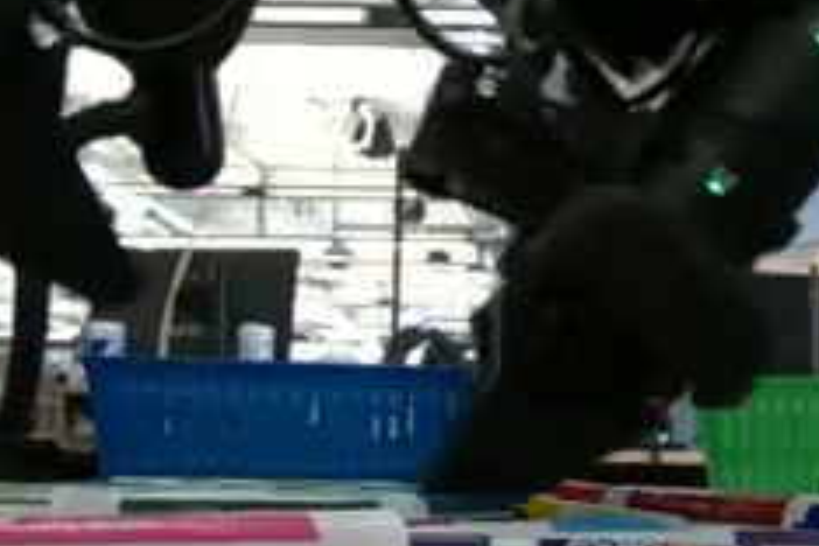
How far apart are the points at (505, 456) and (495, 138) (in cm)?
8.9
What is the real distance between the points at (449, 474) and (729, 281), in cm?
10.3
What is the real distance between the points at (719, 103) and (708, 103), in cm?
0.3
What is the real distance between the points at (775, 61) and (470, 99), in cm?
9.9
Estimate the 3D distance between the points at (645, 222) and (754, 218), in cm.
8.9
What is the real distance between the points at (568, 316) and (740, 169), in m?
0.07
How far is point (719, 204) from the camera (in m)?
0.34
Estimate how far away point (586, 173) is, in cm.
33.0
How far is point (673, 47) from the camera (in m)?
0.37
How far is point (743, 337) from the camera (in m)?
0.27
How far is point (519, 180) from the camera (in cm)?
33.0
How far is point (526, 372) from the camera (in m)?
0.32
